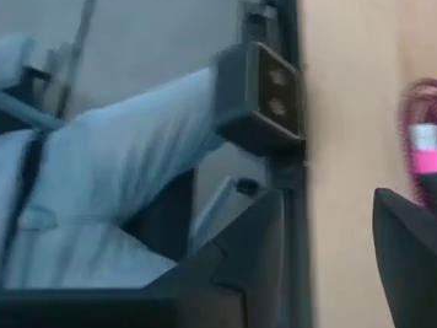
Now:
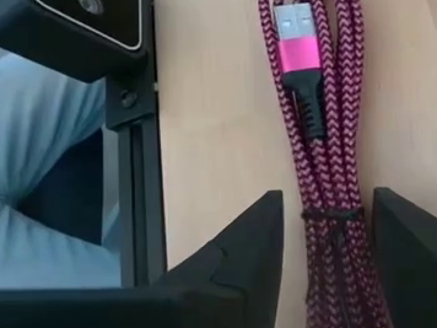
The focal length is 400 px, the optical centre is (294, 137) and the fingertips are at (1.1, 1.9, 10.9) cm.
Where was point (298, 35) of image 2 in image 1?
[429, 147]
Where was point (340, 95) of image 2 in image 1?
out of view
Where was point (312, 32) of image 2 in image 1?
out of view
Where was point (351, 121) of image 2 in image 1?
out of view
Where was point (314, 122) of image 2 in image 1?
out of view
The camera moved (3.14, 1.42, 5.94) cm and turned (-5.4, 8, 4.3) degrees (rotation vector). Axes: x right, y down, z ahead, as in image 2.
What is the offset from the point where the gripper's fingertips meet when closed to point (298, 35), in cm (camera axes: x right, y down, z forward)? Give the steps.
Match in image 1: (429, 147)
Lens distortion: small
Without the rotation = (429, 147) rotated by (5.4, -8, -4.3) degrees = (369, 102)
Disparity in x = 369 - 298 = 71 px
Pixels from centre = 369 - 294 = 75 px
Depth = (focal length × move right - pixels from centre × move ahead) / disparity = (400 × 3.14 - 75 × 5.94) / 71 = (1256 - 445.5) / 71 = 810.5 / 71 = 11.4 cm
Right of the camera = (x - centre x) × depth / focal length = (298 - 294) × 11.4 / 400 = 0.1 cm
Down from the camera = (y - centre y) × depth / focal length = (35 - 137) × 11.4 / 400 = -2.9 cm
Offset = (right, down, depth) - fingertips = (0.1, -2.9, 11.4) - (1.1, 1.9, 10.9) = (-1.0, -4.8, 0.5) cm
Between the fingers? no
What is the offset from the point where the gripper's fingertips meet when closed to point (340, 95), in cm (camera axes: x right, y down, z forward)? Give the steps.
Match in image 1: out of view, so can't triangulate
Depth ≈ 10.9 cm
Right of the camera = (x - centre x) × depth / focal length = (340 - 294) × 10.9 / 400 = 1.3 cm
Down from the camera = (y - centre y) × depth / focal length = (95 - 137) × 10.9 / 400 = -1.1 cm
Offset = (right, down, depth) - fingertips = (1.3, -1.1, 10.9) - (1.1, 1.9, 10.9) = (0.2, -3.0, 0.0) cm
Between the fingers? no
